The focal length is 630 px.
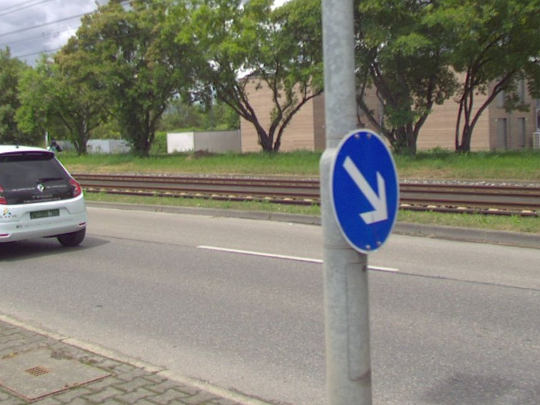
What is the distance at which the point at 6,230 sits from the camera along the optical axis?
7.58 meters

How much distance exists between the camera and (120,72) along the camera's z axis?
29.1 meters

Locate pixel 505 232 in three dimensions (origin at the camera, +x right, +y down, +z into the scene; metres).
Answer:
(3.23, 0.39, 8.92)

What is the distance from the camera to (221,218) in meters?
12.4

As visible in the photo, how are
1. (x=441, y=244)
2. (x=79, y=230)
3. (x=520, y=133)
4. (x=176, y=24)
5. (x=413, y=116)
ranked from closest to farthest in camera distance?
(x=79, y=230)
(x=441, y=244)
(x=413, y=116)
(x=176, y=24)
(x=520, y=133)

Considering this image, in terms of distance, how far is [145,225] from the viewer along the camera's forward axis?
37.9 ft

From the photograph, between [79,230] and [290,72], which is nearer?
[79,230]

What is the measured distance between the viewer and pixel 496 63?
24170mm

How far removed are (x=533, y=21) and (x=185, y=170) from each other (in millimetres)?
14367

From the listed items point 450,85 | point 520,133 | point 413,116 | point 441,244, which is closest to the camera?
point 441,244

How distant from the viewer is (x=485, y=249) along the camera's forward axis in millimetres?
8282

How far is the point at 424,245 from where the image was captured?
871cm

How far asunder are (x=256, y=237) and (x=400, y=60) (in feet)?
44.6

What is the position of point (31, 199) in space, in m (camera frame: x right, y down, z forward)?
(-2.93, -0.02, 7.63)

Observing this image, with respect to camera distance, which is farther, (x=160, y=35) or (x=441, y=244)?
(x=160, y=35)

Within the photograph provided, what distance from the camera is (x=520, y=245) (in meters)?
8.64

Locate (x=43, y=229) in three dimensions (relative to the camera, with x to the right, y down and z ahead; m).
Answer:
(-2.79, 0.32, 7.66)

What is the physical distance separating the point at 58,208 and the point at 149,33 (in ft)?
72.0

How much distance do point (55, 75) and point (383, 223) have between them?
112 ft

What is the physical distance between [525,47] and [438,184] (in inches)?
249

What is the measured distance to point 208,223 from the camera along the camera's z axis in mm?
11454

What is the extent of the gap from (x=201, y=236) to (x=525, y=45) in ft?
65.0

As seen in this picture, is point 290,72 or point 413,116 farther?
point 290,72
